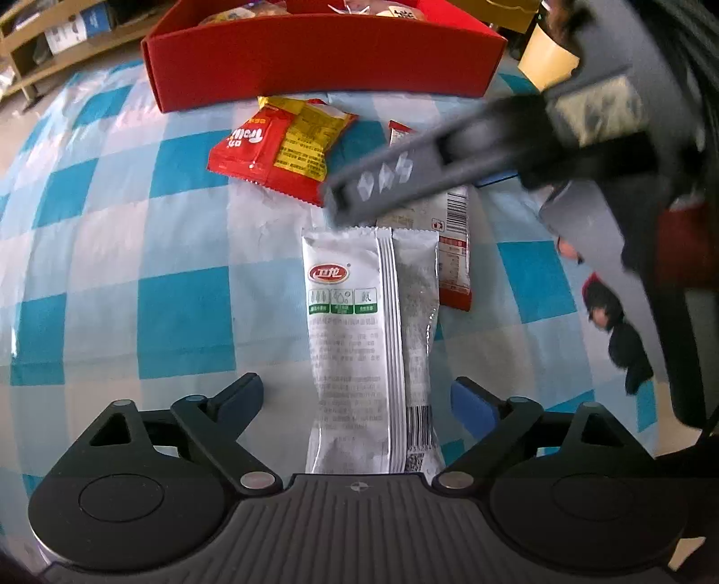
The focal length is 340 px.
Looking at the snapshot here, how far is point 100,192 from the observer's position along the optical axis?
17.1cm

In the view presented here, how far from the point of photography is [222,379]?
151 millimetres

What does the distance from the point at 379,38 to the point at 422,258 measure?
0.578 feet

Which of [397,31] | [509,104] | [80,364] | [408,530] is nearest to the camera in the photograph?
[408,530]

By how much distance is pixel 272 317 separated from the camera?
0.165 meters

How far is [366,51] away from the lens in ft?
0.651

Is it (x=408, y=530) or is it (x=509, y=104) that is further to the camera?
(x=509, y=104)

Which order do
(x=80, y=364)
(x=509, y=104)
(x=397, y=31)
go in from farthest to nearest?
1. (x=397, y=31)
2. (x=80, y=364)
3. (x=509, y=104)

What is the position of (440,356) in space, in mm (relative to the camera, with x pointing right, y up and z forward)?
(43, -28, 173)

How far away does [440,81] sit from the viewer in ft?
0.773

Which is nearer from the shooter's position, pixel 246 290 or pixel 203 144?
pixel 246 290

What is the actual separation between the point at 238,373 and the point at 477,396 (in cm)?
10.9

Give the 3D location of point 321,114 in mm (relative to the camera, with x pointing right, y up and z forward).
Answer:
(-25, 125, 196)

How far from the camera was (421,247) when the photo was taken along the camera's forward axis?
0.157 m

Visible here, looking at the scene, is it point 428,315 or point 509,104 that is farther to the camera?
point 428,315

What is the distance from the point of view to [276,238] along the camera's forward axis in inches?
7.04

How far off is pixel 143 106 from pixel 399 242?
0.251 meters

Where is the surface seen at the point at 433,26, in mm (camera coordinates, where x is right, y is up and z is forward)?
(56, 208, 183)

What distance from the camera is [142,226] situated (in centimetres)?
16.8

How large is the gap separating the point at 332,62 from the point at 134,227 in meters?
0.181

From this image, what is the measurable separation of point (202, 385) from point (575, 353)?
0.224m

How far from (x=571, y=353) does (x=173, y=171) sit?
0.945 ft

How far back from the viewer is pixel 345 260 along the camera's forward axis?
0.151 meters
